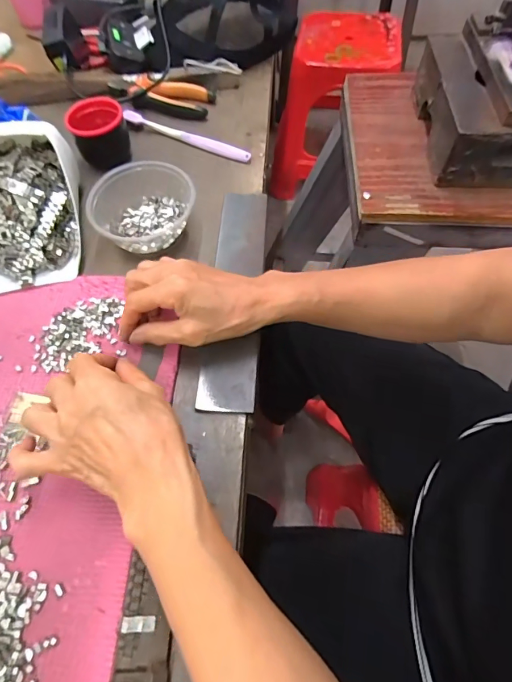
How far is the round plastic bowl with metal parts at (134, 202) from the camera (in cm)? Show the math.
Opposite edges: (85, 205), (194, 205)
Real span parallel to the image plane ≈ 11.5 cm
Span in pixels = 194 - 85 = 109 px
Focal length ≈ 410 px
Distance from the camera = focal length × real span / span in pixels = 410 × 11.5 / 109 = 43.3 cm
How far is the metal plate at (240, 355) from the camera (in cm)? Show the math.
Opposite edges: (246, 194), (223, 413)
Real span parallel to the image plane ≈ 21.9 cm
Span in pixels = √((246 - 223)² + (413 - 194)²) = 220 px
Distance from the camera = focal length × real span / span in pixels = 410 × 21.9 / 220 = 40.8 cm
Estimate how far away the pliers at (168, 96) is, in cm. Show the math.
Opposite edges: (108, 86), (207, 110)
Real span parallel to the image plane ≈ 14.2 cm
Span in pixels = √((207 - 108)² + (110 - 86)²) = 102 px
Distance from the camera = focal length × real span / span in pixels = 410 × 14.2 / 102 = 57.1 cm
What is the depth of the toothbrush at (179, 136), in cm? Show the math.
Opposite edges: (122, 114), (250, 159)
Real span parallel to the image plane ≈ 17.4 cm
Span in pixels = √((250 - 122)² + (159 - 114)²) = 136 px
Distance from the camera = focal length × real span / span in pixels = 410 × 17.4 / 136 = 52.5 cm
